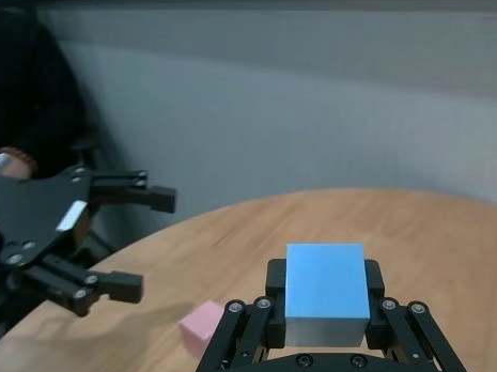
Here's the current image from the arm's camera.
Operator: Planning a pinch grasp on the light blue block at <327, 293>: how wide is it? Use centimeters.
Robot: approximately 2.7 cm
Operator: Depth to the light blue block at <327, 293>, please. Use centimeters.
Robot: approximately 13.9 cm
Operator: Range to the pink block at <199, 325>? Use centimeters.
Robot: approximately 30.6 cm
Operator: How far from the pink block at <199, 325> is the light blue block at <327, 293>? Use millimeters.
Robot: approximately 200 mm
